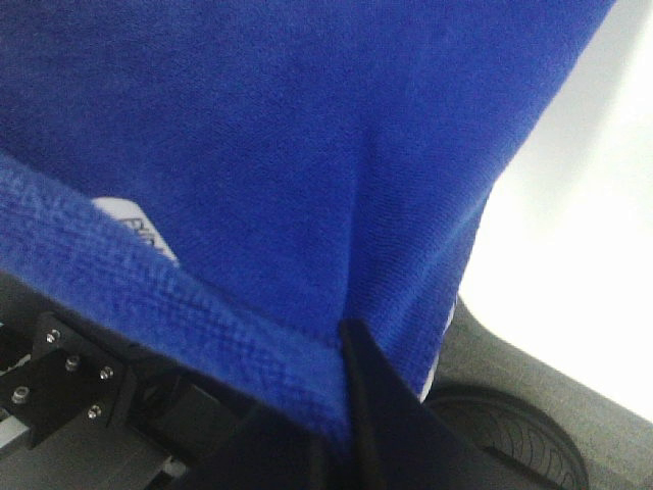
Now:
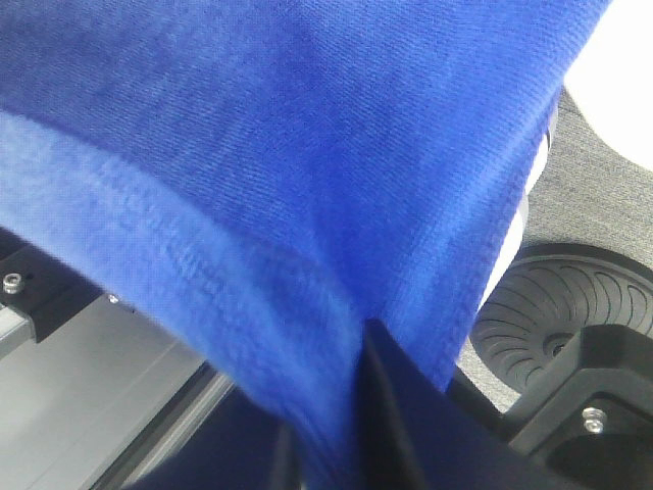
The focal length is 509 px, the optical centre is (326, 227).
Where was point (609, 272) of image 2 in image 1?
[512, 415]
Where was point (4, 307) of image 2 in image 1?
[9, 416]
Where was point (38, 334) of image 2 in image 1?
[33, 441]
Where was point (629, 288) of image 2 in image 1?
[529, 431]
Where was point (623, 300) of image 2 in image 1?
[524, 442]
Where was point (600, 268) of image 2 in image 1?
[504, 411]
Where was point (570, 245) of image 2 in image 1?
[478, 387]
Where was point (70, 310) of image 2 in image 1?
[60, 422]
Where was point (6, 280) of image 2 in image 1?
[16, 392]
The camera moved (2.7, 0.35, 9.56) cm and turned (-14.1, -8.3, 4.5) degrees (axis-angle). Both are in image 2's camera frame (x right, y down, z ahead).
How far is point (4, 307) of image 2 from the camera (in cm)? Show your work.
In image 1: (9, 416)
Lens distortion: small
With the camera's turn undone = (9, 416) rotated by (14.1, 8.3, -4.5) degrees = (127, 293)
Shift in x = 127 − 4 = 123 px
Pixels from centre = 127 − 326 = -199 px
Depth = (focal length × move right − pixels from centre × move ahead) ÷ shift = (509 × 2.7 − (-199) × 9.56) ÷ 123 = (1374.3 − (-1902.44)) ÷ 123 = 3276.74 ÷ 123 = 26.6 cm
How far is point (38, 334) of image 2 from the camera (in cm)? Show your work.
In image 1: (33, 441)
Lens distortion: small
With the camera's turn undone = (33, 441) rotated by (14.1, 8.3, -4.5) degrees = (151, 313)
Shift in x = 151 − 38 = 113 px
Pixels from centre = 151 − 326 = -175 px
Depth = (focal length × move right − pixels from centre × move ahead) ÷ shift = (509 × 2.7 − (-175) × 9.56) ÷ 113 = (1374.3 − (-1673)) ÷ 113 = 3047.3 ÷ 113 = 27.0 cm
